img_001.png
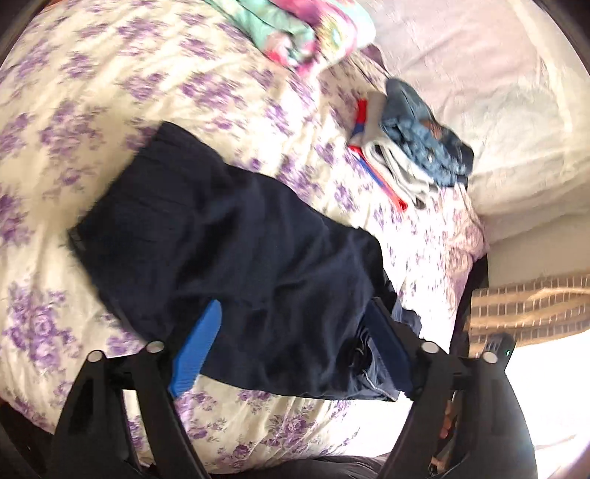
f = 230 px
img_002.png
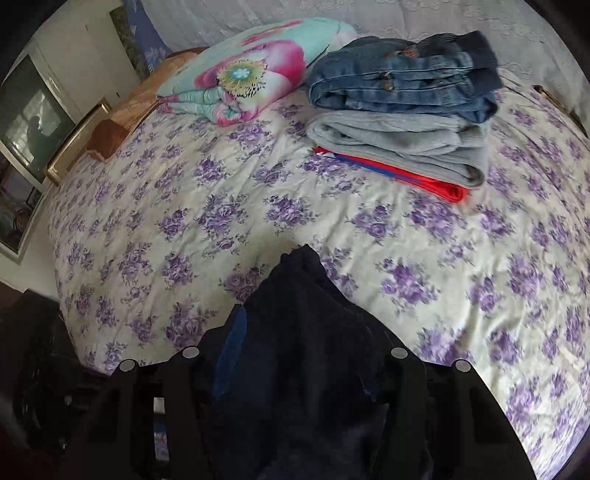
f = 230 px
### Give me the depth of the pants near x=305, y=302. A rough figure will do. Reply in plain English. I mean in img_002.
Relative to the camera, the pants near x=305, y=302 sit at a depth of 19 cm.

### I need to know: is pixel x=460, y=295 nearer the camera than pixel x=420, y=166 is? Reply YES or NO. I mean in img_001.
NO

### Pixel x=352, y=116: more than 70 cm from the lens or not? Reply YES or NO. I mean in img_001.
NO

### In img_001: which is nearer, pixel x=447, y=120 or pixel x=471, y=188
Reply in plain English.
Comparing how far pixel x=447, y=120 and pixel x=471, y=188 are from the camera, the nearer is pixel x=447, y=120.

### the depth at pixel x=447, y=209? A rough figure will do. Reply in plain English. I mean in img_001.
By my estimate, pixel x=447, y=209 is 68 cm from the camera.

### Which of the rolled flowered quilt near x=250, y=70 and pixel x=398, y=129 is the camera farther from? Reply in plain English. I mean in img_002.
Seen from the camera, of the rolled flowered quilt near x=250, y=70 and pixel x=398, y=129 the further one is the rolled flowered quilt near x=250, y=70.

